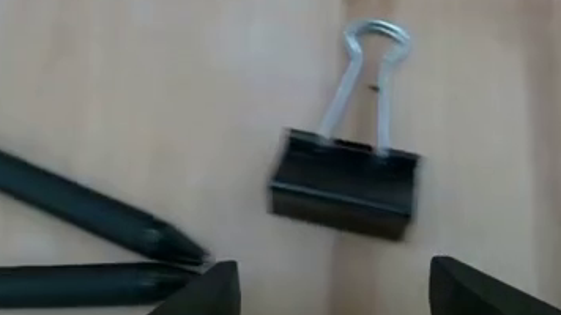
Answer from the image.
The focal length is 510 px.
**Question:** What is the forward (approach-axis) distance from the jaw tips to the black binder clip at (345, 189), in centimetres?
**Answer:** 1.1 centimetres

